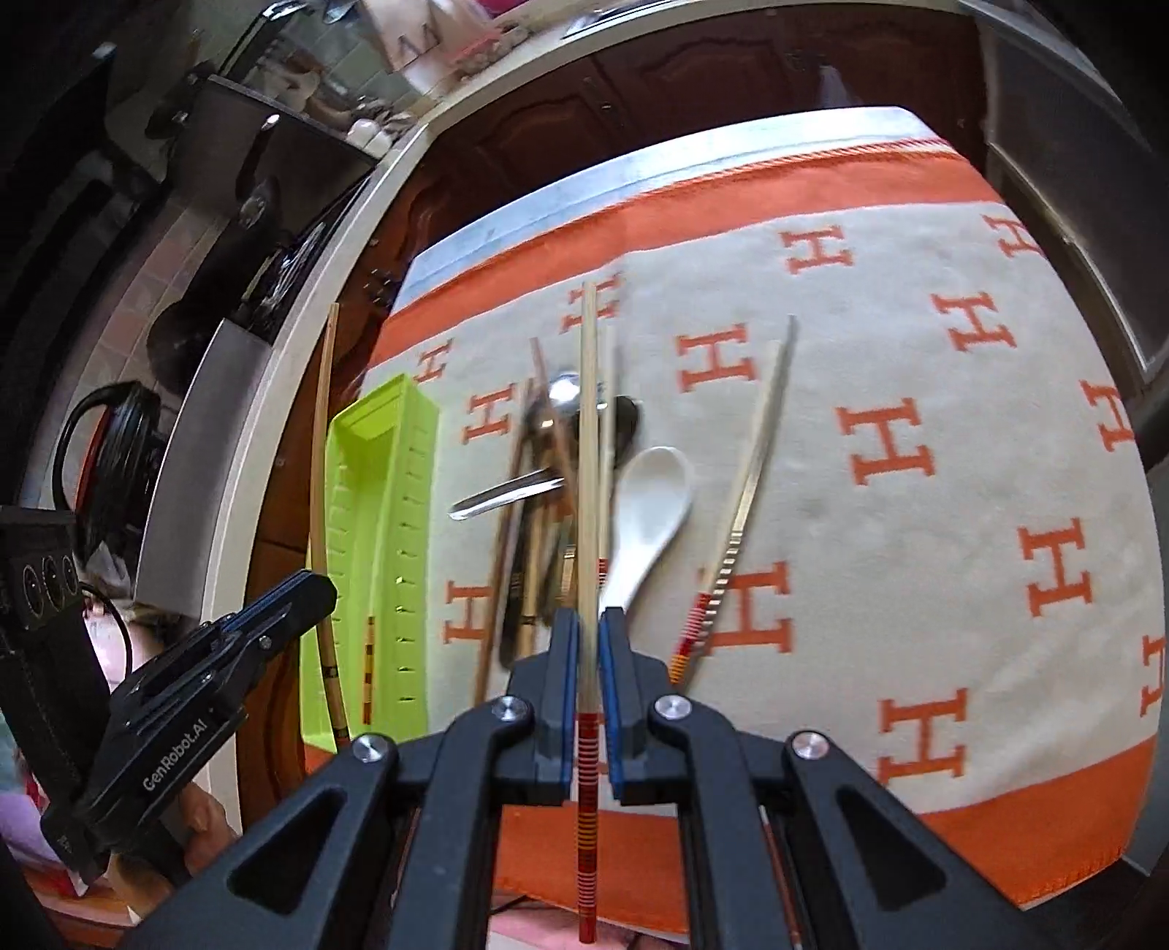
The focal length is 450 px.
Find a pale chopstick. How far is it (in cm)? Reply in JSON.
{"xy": [326, 644], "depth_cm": 16.3}
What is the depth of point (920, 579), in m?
0.161
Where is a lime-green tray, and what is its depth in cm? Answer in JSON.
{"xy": [379, 446], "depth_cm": 39.1}
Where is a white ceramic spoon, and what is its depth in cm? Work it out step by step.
Location: (655, 486)
Opposite edges: (613, 525), (674, 534)
Apparent size = √((674 − 613)² + (534 − 525)²) = 62 px
Real size ≈ 3.3 cm
Depth = focal length × real size ÷ apparent size = 450 × 3.3 ÷ 62 = 24.0 cm
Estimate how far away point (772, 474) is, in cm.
21.3
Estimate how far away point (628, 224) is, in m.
0.324
